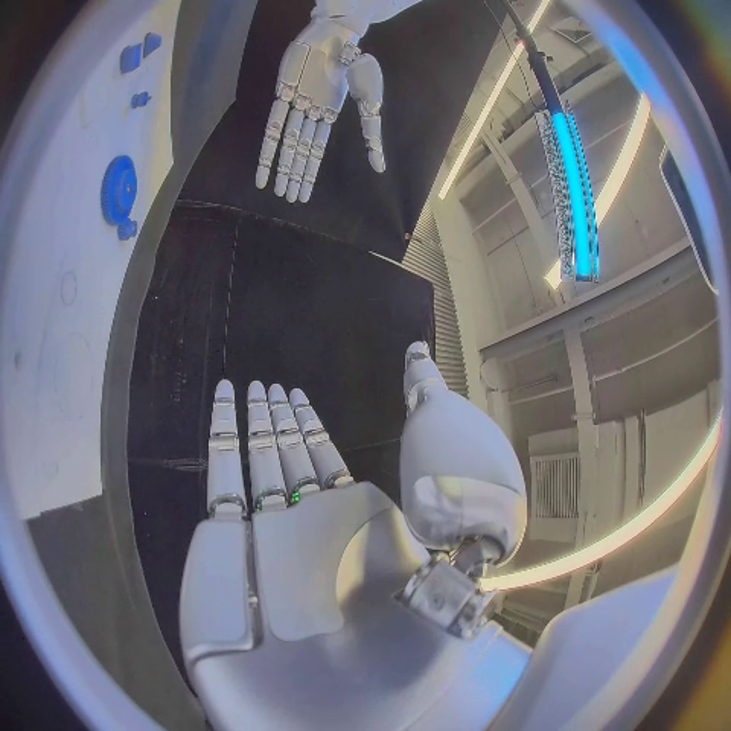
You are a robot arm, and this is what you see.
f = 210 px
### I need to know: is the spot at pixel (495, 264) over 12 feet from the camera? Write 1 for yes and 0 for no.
0

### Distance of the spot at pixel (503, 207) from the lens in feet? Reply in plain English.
The depth is 5.8 feet.

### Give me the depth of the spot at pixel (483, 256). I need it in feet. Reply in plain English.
7.3 feet.

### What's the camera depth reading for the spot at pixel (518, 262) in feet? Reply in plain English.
6.0 feet.

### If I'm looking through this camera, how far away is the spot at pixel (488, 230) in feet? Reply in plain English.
Approximately 6.9 feet.

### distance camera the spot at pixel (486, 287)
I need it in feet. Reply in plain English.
The camera is 7.0 feet from the spot at pixel (486, 287).

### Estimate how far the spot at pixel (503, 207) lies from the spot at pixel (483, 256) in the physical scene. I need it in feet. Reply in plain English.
Approximately 1.9 feet.

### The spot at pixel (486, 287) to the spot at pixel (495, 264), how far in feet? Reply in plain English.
It comes to 1.0 feet.

